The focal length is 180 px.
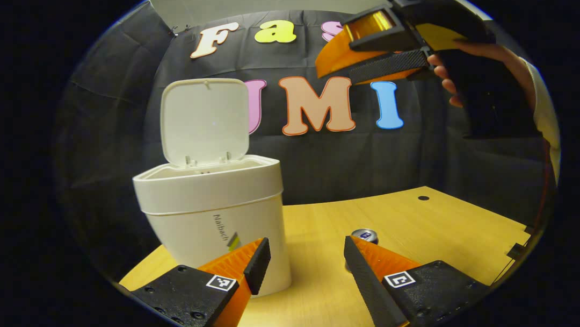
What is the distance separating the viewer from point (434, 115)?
2.058ft

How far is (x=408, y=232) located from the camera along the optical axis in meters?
0.364

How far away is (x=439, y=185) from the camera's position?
2.192 feet

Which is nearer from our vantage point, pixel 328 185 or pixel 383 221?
pixel 383 221

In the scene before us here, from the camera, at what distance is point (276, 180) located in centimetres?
20.2

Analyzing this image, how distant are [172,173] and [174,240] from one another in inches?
6.45

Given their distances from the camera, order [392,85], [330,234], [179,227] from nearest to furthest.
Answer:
[179,227] → [330,234] → [392,85]

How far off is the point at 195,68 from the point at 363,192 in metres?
1.126

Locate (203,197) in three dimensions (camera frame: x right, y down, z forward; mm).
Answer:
(-88, 39, 153)

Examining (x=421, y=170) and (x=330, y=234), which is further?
(x=421, y=170)

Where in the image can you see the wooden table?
(444,226)

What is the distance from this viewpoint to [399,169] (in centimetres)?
71.1

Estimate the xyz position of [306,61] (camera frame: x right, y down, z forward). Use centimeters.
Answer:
(6.4, -53.4, 64.6)

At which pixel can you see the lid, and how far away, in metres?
(204, 120), 0.293 metres

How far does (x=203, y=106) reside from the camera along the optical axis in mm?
283

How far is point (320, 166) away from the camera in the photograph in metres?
0.726

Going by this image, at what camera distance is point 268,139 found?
0.707 metres

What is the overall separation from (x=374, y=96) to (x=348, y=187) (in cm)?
49.8

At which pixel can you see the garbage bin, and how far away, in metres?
(214,215), 0.161 metres

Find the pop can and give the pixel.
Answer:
[363,235]

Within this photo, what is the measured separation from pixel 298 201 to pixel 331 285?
533 mm
